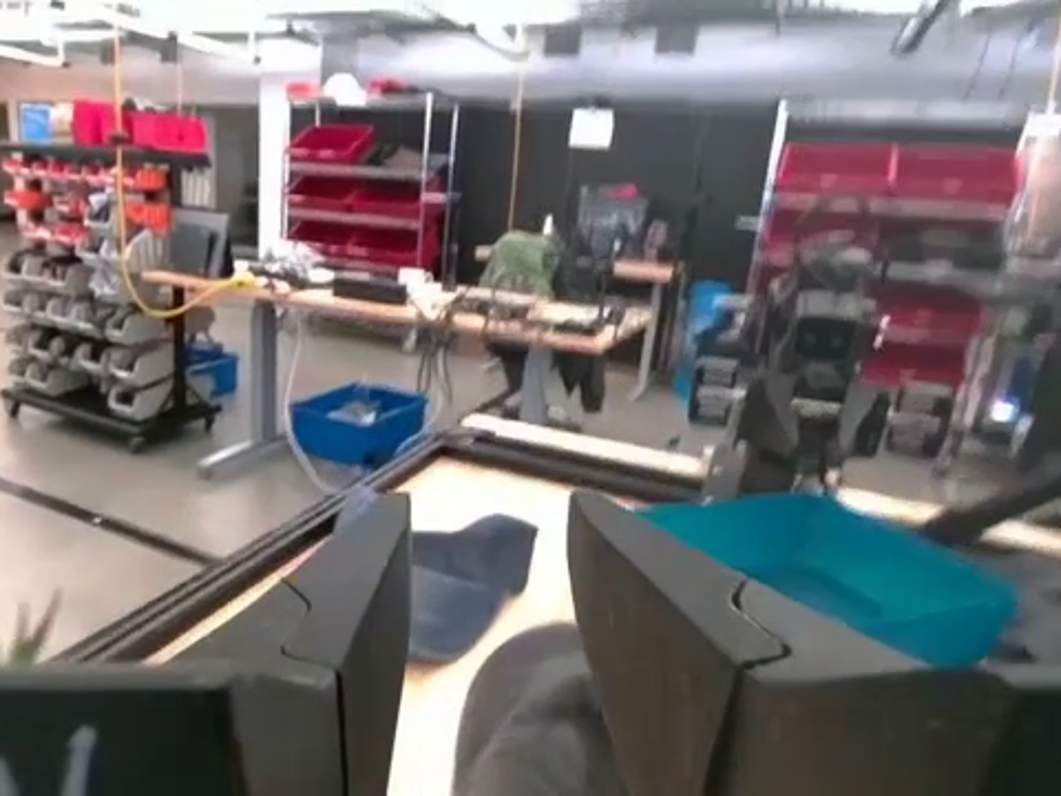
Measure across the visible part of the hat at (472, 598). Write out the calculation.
Actual size ≈ 9.5 cm
Edge pixels: (471, 646), (475, 522)
Size in pixels = √((475 - 471)² + (646 - 522)²) = 124 px
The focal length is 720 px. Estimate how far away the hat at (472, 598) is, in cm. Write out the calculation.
Distance = focal length · actual size / size in pixels = 720 · 9.5 / 124 = 55.2 cm
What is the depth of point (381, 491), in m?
0.757
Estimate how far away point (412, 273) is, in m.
2.742
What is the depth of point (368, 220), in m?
5.221
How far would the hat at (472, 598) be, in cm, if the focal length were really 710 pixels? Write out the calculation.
Distance = focal length · actual size / size in pixels = 710 · 9.5 / 124 = 54.4 cm
